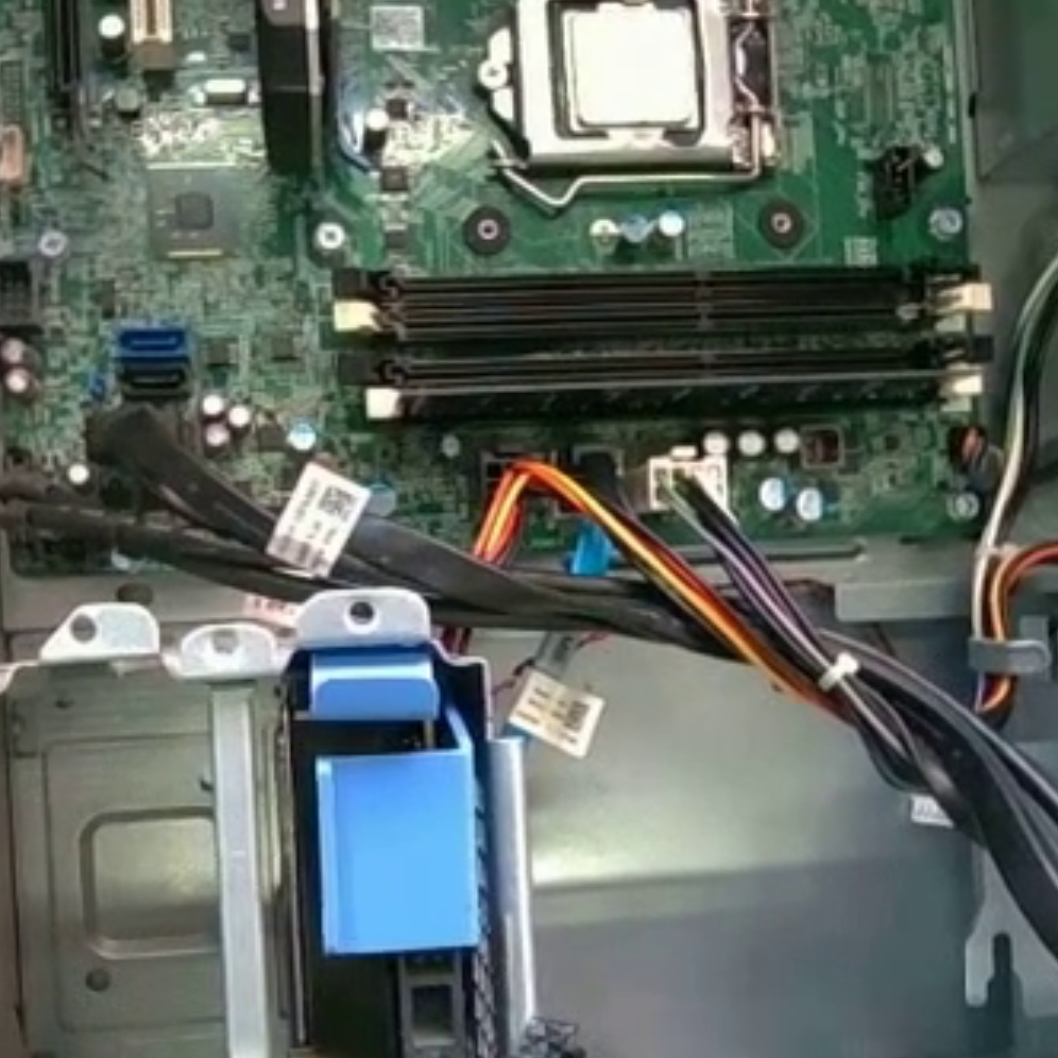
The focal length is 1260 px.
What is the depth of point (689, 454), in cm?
29.9
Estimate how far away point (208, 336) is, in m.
0.304
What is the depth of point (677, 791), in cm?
33.2
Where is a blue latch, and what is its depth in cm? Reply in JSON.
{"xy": [399, 811], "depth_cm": 16.7}
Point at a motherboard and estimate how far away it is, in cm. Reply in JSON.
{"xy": [422, 164], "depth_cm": 31.0}
